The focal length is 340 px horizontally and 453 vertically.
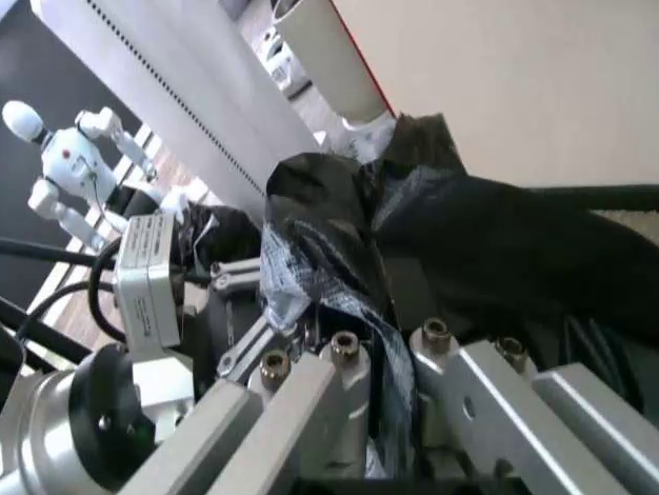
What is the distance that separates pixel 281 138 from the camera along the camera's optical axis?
51.20 inches

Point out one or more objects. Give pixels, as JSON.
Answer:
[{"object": "film", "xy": [338, 259]}]

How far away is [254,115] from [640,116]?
3.452ft

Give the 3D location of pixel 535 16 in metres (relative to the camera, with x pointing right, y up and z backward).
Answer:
(0.304, 0.256, -0.506)

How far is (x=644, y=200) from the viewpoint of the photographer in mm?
609

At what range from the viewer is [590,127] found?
1.892ft

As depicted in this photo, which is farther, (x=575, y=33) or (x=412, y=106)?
(x=412, y=106)

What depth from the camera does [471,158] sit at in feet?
2.533

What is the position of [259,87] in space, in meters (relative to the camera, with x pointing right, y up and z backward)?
(-0.254, 0.432, -1.233)

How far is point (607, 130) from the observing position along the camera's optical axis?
56.2cm

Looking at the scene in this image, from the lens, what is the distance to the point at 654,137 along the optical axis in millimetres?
534

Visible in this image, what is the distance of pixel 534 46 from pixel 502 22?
5.7cm

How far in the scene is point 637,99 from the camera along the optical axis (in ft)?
1.669

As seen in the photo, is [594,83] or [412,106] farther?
[412,106]

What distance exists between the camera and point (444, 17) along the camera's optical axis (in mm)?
583

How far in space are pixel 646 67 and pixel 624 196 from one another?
21.3 centimetres

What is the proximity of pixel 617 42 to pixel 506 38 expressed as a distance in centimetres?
14.1
